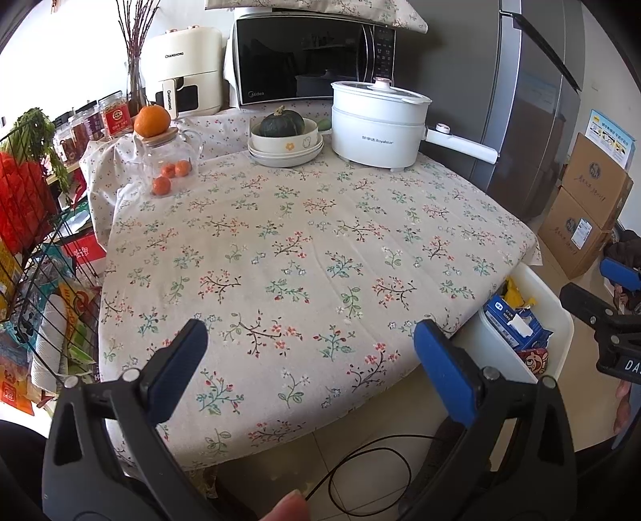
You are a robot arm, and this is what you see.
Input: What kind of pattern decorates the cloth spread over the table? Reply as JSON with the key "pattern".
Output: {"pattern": "floral"}
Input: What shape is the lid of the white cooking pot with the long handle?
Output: It is round.
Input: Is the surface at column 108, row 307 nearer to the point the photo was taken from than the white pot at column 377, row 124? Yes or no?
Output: yes
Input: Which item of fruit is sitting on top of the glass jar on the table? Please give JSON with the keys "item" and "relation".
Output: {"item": "orange", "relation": "on top of the glass jar"}
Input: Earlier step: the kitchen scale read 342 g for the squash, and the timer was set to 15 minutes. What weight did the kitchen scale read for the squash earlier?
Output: 342 g
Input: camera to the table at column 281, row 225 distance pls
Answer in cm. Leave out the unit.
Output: 37.2
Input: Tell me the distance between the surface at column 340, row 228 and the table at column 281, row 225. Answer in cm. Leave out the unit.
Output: 9.0
